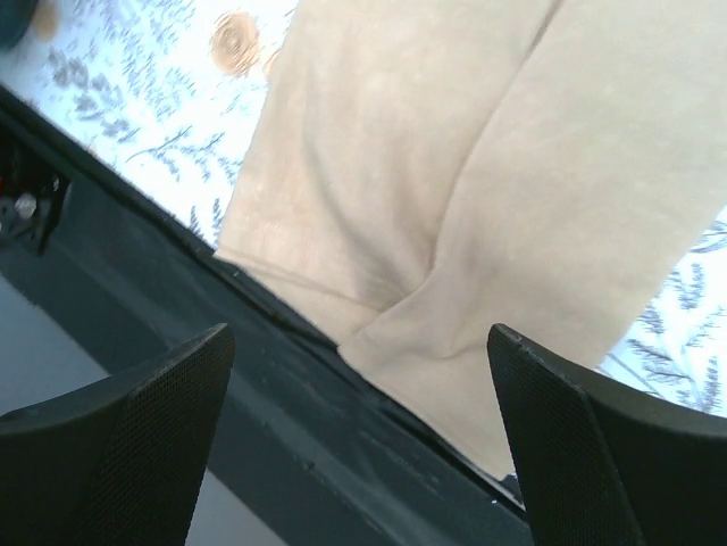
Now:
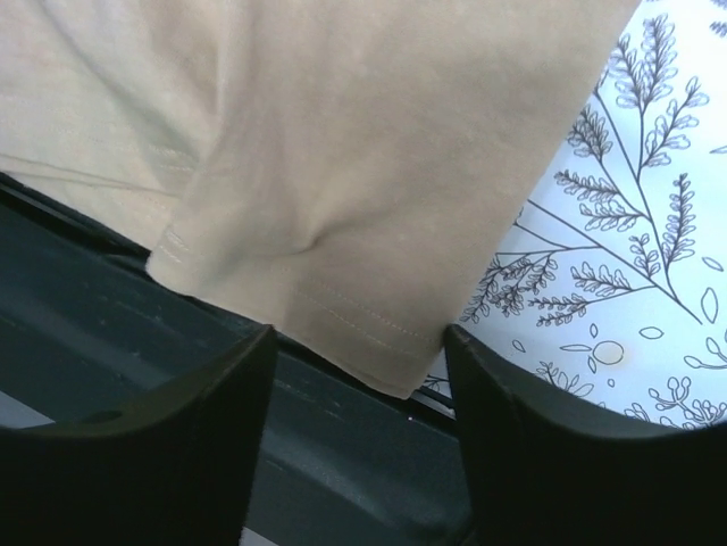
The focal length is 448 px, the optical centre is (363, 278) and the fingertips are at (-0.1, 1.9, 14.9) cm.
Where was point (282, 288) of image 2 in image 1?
[424, 380]
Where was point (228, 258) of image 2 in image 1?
[398, 353]
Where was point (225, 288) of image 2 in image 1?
[385, 373]
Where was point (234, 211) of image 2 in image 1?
[416, 324]
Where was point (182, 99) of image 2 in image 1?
[406, 255]
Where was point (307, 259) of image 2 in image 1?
[447, 364]
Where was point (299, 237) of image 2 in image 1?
[447, 348]
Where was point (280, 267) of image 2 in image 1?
[427, 366]
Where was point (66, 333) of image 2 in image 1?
[231, 384]
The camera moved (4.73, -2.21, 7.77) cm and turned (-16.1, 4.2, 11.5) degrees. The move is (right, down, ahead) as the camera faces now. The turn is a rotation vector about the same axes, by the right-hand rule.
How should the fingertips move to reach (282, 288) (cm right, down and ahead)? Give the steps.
Same point in image 1: (424, 380)
Lens distortion: small
Without the rotation = (424, 380) rotated by (16.1, -4.2, -11.5) degrees = (396, 242)
Shift in x = 396 - 282 = 114 px
Pixels from centre = 396 - 363 = 33 px
Depth = (focal length * move right - pixels from centre * move ahead) / shift = (448 * 4.73 - 33 * 7.77) / 114 = (2119.04 - 256.41) / 114 = 1862.63 / 114 = 16.3 cm
Right of the camera = (x - centre x) * depth / focal length = (282 - 363) * 16.3 / 448 = -2.9 cm
Down from the camera = (y - centre y) * depth / focal length = (288 - 278) * 16.3 / 448 = 0.4 cm
Offset = (right, down, depth) - fingertips = (-2.9, 0.4, 16.3) - (-0.1, 1.9, 14.9) = (-2.8, -1.5, 1.4) cm
Is that point where the fingertips would close? no
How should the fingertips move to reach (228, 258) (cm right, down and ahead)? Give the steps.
Same point in image 1: (398, 353)
Lens distortion: small
Without the rotation = (398, 353) rotated by (16.1, -4.2, -11.5) degrees = (366, 222)
Shift in x = 366 - 228 = 138 px
Pixels from centre = 366 - 363 = 3 px
Depth = (focal length * move right - pixels from centre * move ahead) / shift = (448 * 4.73 - 3 * 7.77) / 138 = (2119.04 - 23.31) / 138 = 2095.73 / 138 = 15.2 cm
Right of the camera = (x - centre x) * depth / focal length = (228 - 363) * 15.2 / 448 = -4.6 cm
Down from the camera = (y - centre y) * depth / focal length = (258 - 278) * 15.2 / 448 = -0.7 cm
Offset = (right, down, depth) - fingertips = (-4.6, -0.7, 15.2) - (-0.1, 1.9, 14.9) = (-4.5, -2.6, 0.3) cm
Is that point where the fingertips would close? no
